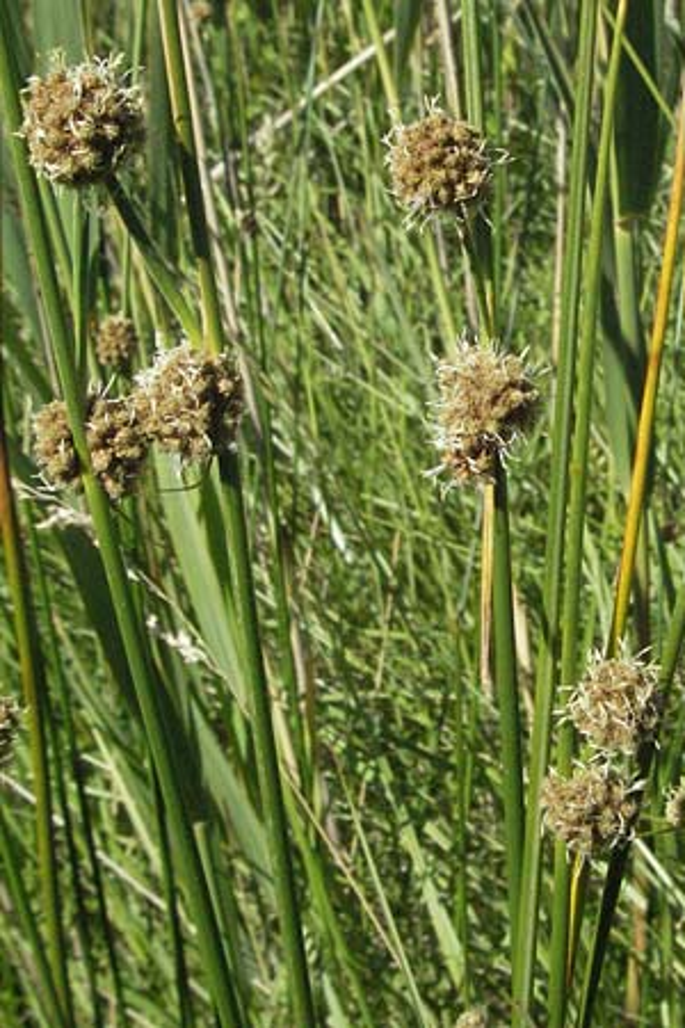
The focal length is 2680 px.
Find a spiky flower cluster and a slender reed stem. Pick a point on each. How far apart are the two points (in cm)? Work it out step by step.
Spiky flower cluster: at (147, 419), depth ≈ 20.8 cm
Slender reed stem: at (508, 700), depth ≈ 21.9 cm
Gap across the image ≈ 3.6 cm
Depth gap = 21.9 - 20.8 = 1.1 cm
Distance = √(gap across the image² + depth gap²) = √(3.6² + 1.1²) = 3.8 cm
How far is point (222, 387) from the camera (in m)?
0.204
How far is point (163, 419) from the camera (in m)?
0.204
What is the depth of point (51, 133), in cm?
20.0
